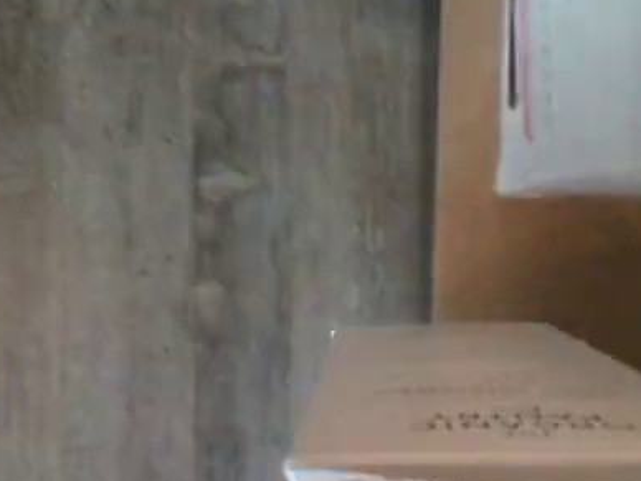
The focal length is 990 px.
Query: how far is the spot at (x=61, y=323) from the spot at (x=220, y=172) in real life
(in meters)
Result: 0.091 meters
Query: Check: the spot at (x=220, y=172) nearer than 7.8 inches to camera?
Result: No
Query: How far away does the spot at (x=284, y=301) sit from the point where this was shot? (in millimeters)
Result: 413 millimeters
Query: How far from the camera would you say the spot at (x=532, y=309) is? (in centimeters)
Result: 34.3 centimeters
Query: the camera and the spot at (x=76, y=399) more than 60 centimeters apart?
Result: No
